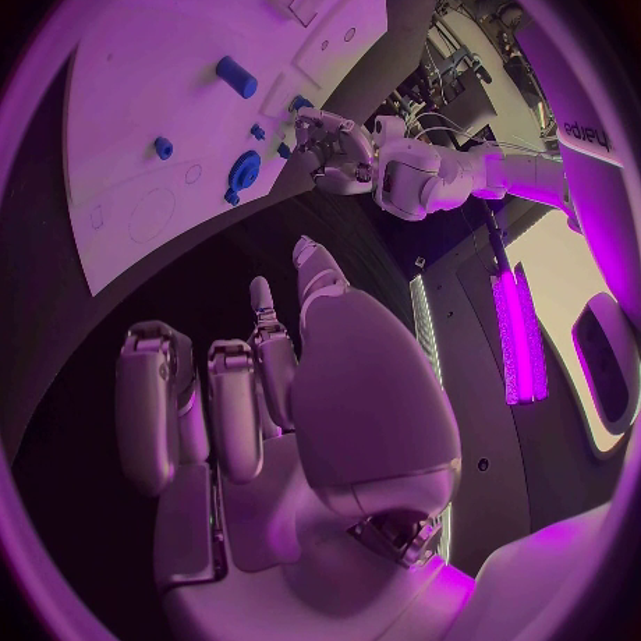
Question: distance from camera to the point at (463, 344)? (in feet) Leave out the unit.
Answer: 5

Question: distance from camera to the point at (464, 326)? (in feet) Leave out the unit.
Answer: 5

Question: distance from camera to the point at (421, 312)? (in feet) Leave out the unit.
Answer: 7

